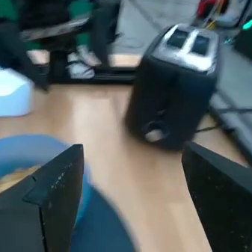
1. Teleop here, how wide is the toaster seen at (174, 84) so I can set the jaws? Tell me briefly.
Somewhere near 13.1 cm.
